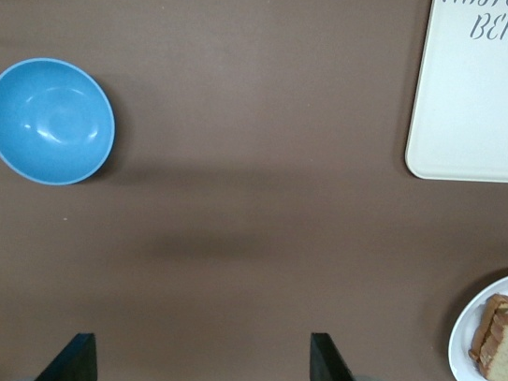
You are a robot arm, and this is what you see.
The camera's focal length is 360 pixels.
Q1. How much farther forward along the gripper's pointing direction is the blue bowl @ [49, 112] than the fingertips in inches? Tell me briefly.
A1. Approximately 10.6 inches.

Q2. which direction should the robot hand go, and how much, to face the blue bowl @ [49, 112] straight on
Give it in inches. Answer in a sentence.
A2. 7.8 inches left and 5.7 inches up should do it.

